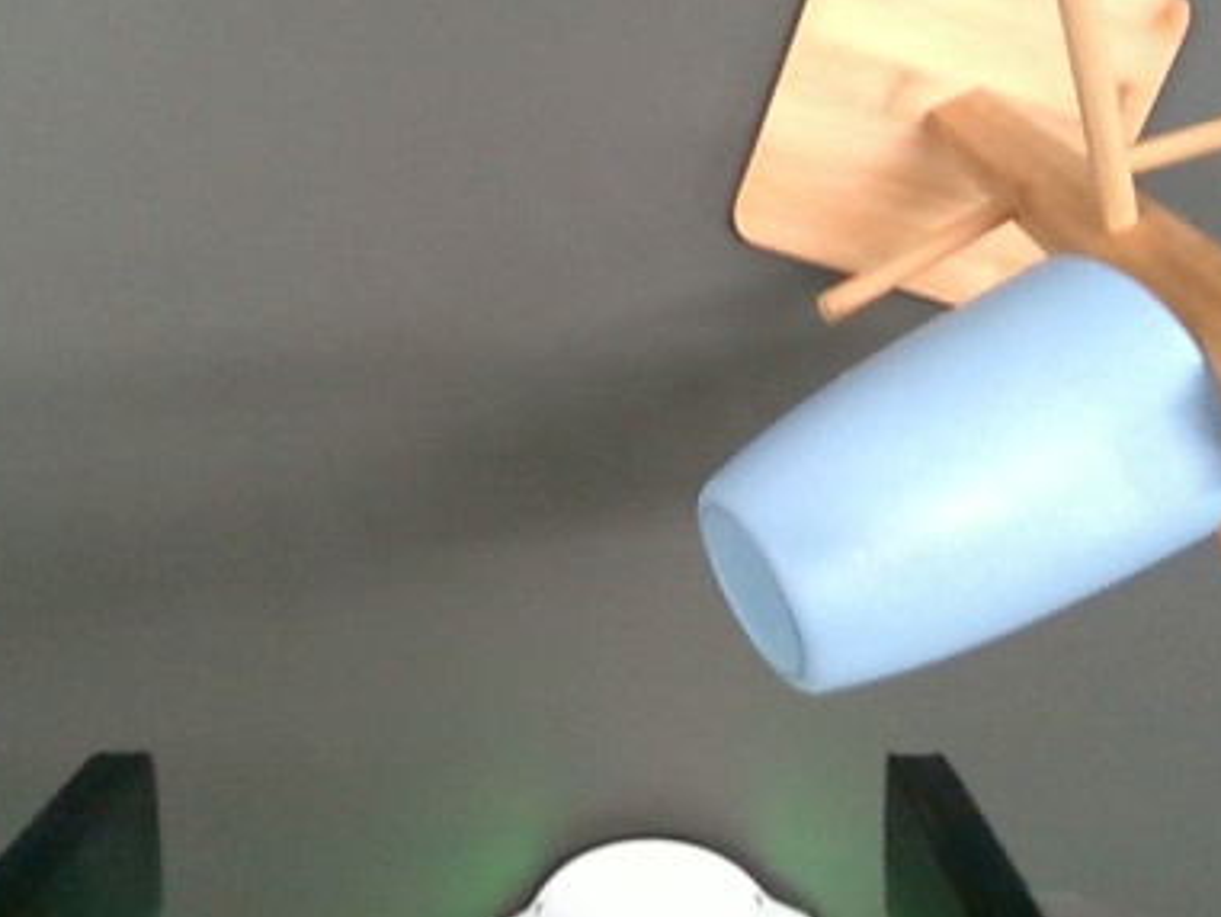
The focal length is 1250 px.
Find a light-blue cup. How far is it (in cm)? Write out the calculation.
Pixel: (1036, 447)
Opposite edges: (728, 599), (1203, 361)
Apparent size = sqrt((1203 - 728)^2 + (599 - 361)^2) = 531 px
Actual size ≈ 11.7 cm
Depth = focal length * actual size / apparent size = 1250 * 11.7 / 531 = 27.5 cm
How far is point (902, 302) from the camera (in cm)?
58.0
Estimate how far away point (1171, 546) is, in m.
0.28
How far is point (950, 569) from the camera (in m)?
0.26
